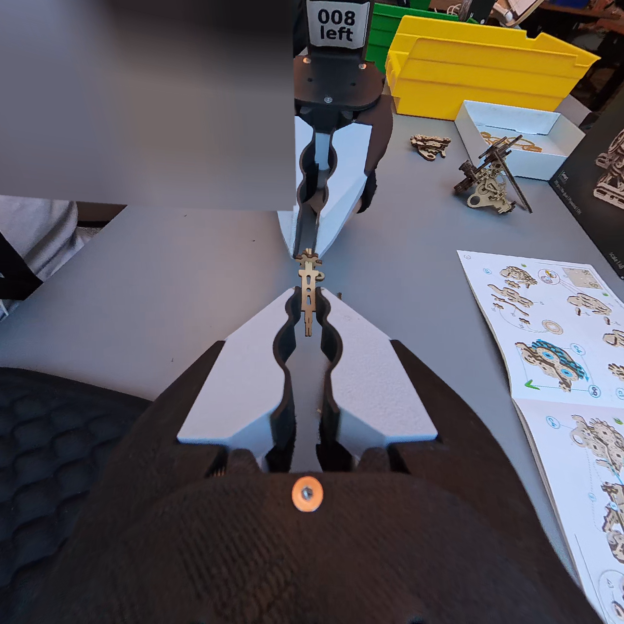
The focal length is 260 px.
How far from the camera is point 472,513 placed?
0.156 ft

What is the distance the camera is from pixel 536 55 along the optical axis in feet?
1.312

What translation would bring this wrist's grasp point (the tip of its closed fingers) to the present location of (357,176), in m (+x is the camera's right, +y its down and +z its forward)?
(0.031, -0.073, 0.013)

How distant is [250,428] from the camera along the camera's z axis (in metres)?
0.066

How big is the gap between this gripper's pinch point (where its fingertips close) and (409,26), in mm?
698

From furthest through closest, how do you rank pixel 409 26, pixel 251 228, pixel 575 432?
pixel 409 26 → pixel 251 228 → pixel 575 432

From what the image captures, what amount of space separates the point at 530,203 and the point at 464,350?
0.270 metres

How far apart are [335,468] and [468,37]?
0.797 m

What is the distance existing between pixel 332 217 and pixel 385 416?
0.413 ft

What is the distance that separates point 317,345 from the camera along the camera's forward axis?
19.5 centimetres

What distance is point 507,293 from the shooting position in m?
0.237

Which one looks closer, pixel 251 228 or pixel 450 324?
pixel 450 324

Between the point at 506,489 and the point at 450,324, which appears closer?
the point at 506,489

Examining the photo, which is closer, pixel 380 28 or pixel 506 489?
pixel 506 489

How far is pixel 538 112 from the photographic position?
1.475 feet

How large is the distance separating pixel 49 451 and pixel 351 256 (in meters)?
0.242

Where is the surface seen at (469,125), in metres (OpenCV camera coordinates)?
(0.248, -0.294, 0.412)

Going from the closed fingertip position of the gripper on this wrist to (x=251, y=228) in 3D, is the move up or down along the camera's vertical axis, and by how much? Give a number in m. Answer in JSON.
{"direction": "up", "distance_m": 0.072}

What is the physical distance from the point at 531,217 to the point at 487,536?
1.280 feet

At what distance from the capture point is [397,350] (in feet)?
0.298

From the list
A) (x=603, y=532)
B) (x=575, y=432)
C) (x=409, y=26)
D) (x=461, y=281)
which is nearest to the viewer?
(x=603, y=532)

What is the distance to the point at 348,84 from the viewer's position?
185 millimetres

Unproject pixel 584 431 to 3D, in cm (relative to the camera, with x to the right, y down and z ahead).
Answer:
(17.6, 7.7, 16.9)

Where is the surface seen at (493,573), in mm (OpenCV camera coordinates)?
(28, 41, 41)

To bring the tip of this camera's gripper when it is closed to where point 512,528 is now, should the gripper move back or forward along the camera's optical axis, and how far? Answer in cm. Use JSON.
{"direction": "back", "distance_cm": 10.4}

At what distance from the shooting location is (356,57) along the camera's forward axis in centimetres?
19.2

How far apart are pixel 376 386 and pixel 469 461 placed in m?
0.027
